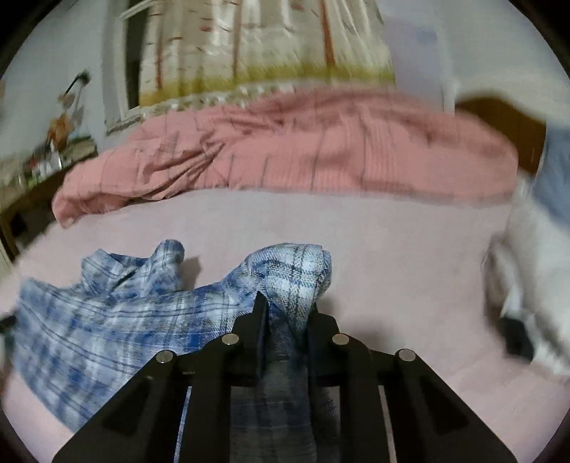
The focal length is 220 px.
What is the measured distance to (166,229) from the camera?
386mm

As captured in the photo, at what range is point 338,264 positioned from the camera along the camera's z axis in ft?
0.906

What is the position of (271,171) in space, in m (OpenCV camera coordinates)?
(-0.028, -0.156, 0.477)

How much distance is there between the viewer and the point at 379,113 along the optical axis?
0.514m

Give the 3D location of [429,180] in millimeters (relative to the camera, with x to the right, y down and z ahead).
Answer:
(332, -138, 409)

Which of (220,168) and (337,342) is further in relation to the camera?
(220,168)

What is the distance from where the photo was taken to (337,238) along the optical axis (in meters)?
0.322

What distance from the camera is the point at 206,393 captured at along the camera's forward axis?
49 mm

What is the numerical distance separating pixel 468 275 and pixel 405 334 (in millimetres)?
149

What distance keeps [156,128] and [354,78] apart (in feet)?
2.922

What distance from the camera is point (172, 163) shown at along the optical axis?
52.9 centimetres

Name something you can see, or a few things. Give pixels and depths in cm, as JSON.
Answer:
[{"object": "printed curtain", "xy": [267, 53], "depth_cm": 74.2}]

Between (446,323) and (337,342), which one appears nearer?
(337,342)

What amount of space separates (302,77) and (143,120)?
2.878ft

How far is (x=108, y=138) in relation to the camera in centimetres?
102.5

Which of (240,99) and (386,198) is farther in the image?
(240,99)

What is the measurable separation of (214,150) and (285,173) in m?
0.228

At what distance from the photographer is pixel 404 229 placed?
32.5 centimetres
